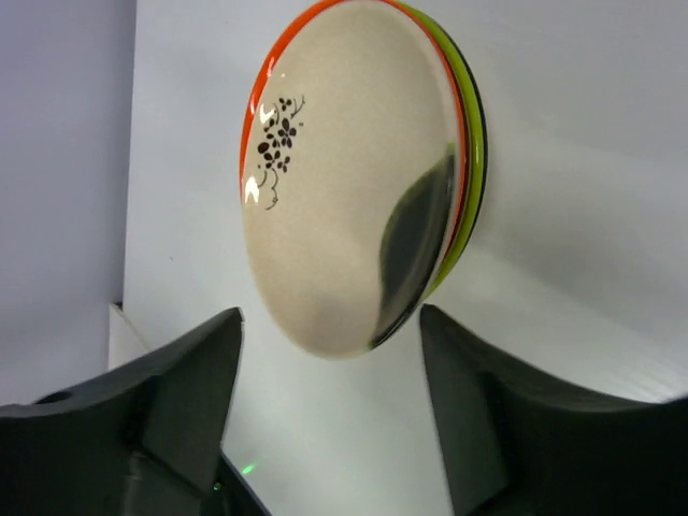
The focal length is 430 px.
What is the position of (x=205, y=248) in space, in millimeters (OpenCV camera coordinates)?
(-116, -10, 350)

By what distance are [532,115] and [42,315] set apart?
21.59 inches

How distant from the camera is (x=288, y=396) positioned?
11.72 inches

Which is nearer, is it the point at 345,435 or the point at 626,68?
the point at 626,68

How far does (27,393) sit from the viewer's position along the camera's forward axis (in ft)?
1.712

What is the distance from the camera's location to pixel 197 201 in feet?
1.147

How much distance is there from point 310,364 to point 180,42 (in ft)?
0.893

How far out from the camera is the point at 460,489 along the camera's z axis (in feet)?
0.325

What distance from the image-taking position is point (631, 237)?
146 mm

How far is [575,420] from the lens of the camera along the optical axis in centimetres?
4.8

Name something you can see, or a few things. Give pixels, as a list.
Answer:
- dark sprig (286, 132)

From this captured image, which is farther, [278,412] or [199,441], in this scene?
[278,412]

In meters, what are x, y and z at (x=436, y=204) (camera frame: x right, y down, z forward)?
(0.031, -0.019, 0.146)

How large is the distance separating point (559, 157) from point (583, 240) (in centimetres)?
3.2

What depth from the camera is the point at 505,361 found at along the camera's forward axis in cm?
9.3

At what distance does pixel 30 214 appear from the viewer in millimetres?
429

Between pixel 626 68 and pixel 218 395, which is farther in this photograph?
pixel 626 68

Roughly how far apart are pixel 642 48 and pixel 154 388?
0.564ft
